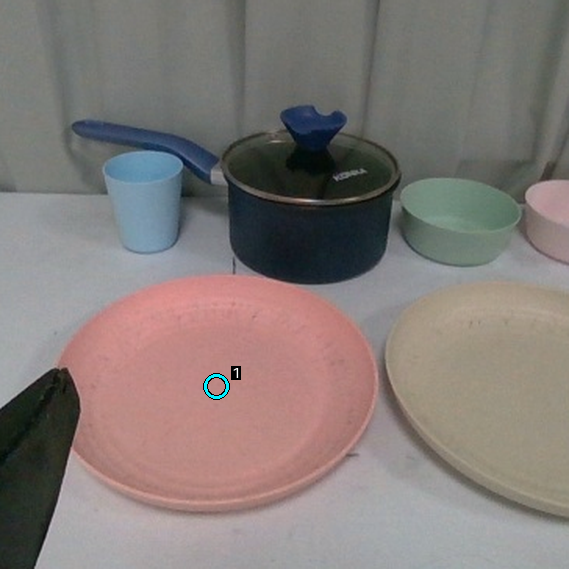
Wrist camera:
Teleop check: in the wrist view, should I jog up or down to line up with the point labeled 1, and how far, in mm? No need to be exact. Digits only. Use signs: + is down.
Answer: 252
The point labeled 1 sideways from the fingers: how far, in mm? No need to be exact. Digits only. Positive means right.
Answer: -41
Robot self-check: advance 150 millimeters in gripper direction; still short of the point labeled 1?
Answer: Yep
